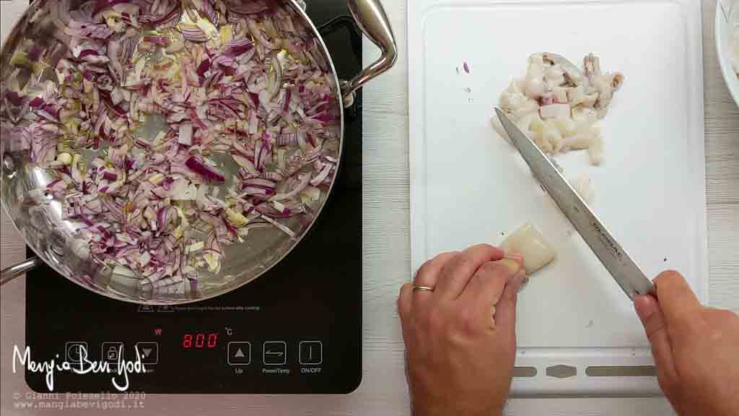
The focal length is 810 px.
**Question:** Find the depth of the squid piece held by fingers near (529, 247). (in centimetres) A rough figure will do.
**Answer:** 70 cm

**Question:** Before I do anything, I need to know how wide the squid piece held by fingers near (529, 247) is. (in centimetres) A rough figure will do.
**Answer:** 4 cm

